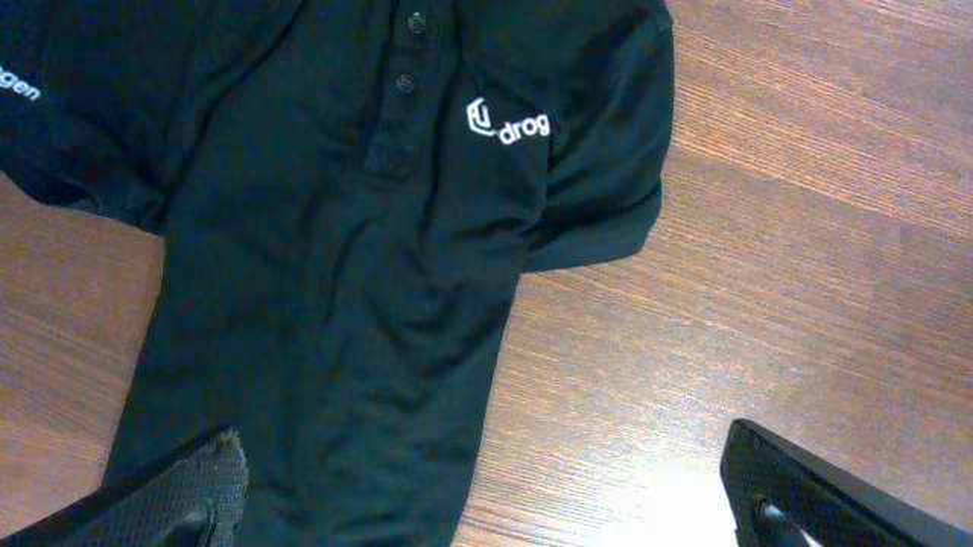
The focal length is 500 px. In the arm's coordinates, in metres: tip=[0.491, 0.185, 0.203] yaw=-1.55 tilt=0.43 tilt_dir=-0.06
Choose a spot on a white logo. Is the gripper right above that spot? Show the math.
White logo: at (535, 126)
Spot straight below the gripper: (471, 321)
Gap right in the picture ~ 0.034 m
Gap up in the picture ~ 0.112 m
Picture right, in the arm's axes = (cos(yaw), sin(yaw)) = (cos(-1.55), sin(-1.55)) = (0.021, -1.000)
Picture up, in the arm's axes = (-sin(yaw), cos(yaw)) = (1.000, 0.021)
Move = gap right * picture right + gap up * picture up = 0.034 * (0.021, -1.000) + 0.112 * (1.000, 0.021) = (0.113, -0.032) m
Goal = tip + move = (0.491, 0.185) + (0.113, -0.032) = (0.604, 0.153) m
Length of the move = sqrt(0.113**2 + (-0.032)**2) = 0.117 m
Lined up (within 0.02 m)? 0.117 >= 0.02, so no
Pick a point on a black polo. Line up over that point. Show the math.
Black polo: at (380, 152)
Spot straight below the gripper: (471, 321)
Gap right in the picture ~ -0.053 m
Gap up in the picture ~ 0.096 m
Picture right, in the arm's axes = (cos(yaw), sin(yaw)) = (cos(-1.55), sin(-1.55)) = (0.021, -1.000)
Picture up, in the arm's axes = (-sin(yaw), cos(yaw)) = (1.000, 0.021)
Move = gap right * picture right + gap up * picture up = -0.053 * (0.021, -1.000) + 0.096 * (1.000, 0.021) = (0.095, 0.055) m
Goal = tip + move = (0.491, 0.185) + (0.095, 0.055) = (0.586, 0.240) m
Length of the move = sqrt(0.095**2 + 0.055**2) = 0.110 m
Lined up before moving (within 0.02 m)? 0.110 >= 0.02, so no
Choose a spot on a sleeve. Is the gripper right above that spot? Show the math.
Sleeve: at (593, 227)
Spot straight below the gripper: (471, 321)
Gap right in the picture ~ 0.070 m
Gap up in the picture ~ 0.057 m
Picture right, in the arm's axes = (cos(yaw), sin(yaw)) = (cos(-1.55), sin(-1.55)) = (0.021, -1.000)
Picture up, in the arm's axes = (-sin(yaw), cos(yaw)) = (1.000, 0.021)
Move = gap right * picture right + gap up * picture up = 0.070 * (0.021, -1.000) + 0.057 * (1.000, 0.021) = (0.058, -0.069) m
Goal = tip + move = (0.491, 0.185) + (0.058, -0.069) = (0.549, 0.116) m
Length of the move = sqrt(0.058**2 + (-0.069)**2) = 0.090 m
Lined up (within 0.02 m)? 0.090 >= 0.02, so no
